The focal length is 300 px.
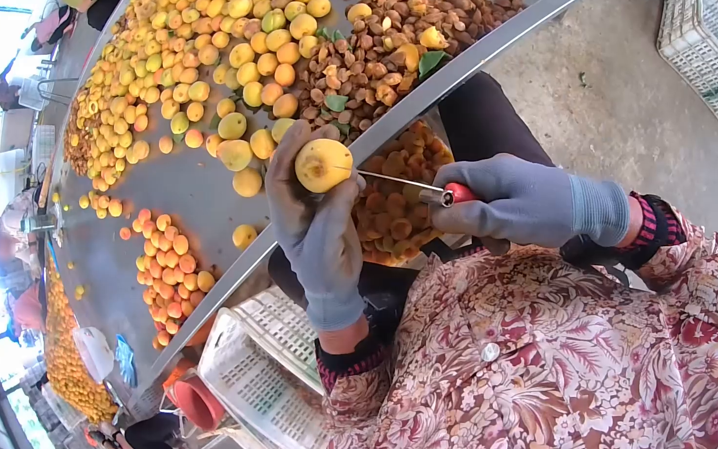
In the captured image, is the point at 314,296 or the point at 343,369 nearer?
the point at 314,296

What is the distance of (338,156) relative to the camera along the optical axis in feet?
0.684

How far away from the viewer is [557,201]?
0.156 m

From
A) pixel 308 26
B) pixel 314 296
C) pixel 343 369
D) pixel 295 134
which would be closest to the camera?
pixel 295 134

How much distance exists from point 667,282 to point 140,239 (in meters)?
0.960

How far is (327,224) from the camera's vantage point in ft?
0.694

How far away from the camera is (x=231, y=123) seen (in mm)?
435

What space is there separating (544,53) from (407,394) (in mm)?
870

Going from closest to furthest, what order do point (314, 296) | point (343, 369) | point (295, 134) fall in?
point (295, 134) < point (314, 296) < point (343, 369)

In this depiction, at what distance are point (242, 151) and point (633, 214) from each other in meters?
0.456

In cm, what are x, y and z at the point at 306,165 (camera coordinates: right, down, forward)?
(-3.8, -4.2, 20.9)

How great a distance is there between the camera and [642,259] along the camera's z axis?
0.157 meters

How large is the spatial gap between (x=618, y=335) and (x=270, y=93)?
492 millimetres

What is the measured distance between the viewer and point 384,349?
0.987 feet

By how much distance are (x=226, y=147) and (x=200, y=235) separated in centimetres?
21.1

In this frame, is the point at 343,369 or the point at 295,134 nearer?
the point at 295,134

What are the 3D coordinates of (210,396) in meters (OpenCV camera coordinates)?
(-0.525, 0.577, 0.814)

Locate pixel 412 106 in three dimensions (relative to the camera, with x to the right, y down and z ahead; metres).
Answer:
(0.060, -0.137, 0.328)

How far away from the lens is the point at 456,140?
395 millimetres

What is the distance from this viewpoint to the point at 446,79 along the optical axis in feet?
1.026

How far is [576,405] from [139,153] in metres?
0.800

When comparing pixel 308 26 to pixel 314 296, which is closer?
pixel 314 296

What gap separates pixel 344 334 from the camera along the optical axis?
0.267 meters
